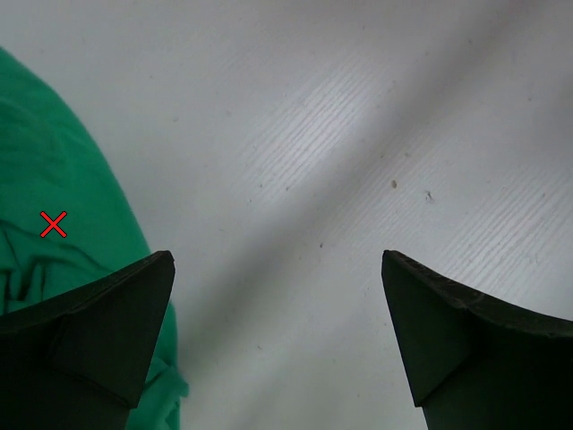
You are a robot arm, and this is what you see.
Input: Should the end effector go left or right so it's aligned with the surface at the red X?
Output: Left.
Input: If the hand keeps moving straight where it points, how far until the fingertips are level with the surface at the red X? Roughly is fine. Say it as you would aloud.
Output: Seven centimetres.
